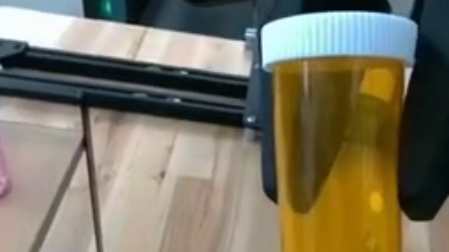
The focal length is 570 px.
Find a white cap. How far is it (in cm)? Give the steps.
Location: (354, 34)
Edge pixels: (261, 43), (415, 35)
Apparent span = √((415 − 261)² + (43 − 35)²) = 154 px
Actual span ≈ 2.6 cm
Depth = focal length × actual span / apparent span = 570 × 2.6 / 154 = 9.6 cm
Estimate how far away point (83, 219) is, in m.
0.508
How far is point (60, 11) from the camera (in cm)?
225.2
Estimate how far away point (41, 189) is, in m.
0.336
